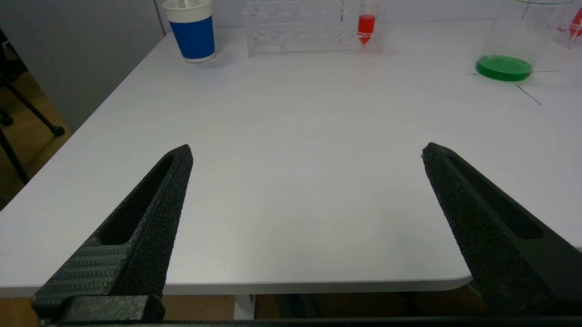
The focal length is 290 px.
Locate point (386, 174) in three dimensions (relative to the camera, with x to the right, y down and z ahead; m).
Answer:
(0.098, 0.013, 0.293)

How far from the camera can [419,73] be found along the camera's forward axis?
452mm

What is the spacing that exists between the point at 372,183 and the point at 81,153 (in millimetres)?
328

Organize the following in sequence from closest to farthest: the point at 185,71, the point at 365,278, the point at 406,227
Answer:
the point at 365,278
the point at 406,227
the point at 185,71

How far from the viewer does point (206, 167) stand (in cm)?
31.2

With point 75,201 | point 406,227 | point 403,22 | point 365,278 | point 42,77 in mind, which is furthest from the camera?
point 42,77

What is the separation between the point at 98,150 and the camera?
34.1 cm

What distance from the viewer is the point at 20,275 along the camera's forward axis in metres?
0.228

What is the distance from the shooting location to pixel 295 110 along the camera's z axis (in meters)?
0.386

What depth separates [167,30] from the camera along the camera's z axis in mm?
705

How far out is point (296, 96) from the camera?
412 mm

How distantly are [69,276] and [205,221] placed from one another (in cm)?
19.7

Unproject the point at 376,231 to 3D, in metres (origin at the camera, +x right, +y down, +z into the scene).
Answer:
(0.074, 0.059, 0.245)

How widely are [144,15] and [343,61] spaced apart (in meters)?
0.507

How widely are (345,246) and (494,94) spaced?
1.073 feet

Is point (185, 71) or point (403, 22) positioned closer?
point (185, 71)

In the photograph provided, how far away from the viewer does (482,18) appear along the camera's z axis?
0.646 m

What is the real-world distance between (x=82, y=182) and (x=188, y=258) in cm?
16.1

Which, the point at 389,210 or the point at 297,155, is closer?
the point at 389,210

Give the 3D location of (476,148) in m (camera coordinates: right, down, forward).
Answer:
(0.205, -0.014, 0.316)

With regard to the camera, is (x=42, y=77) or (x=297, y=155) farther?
(x=42, y=77)

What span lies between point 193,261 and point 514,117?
1.296ft

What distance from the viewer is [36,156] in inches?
62.37
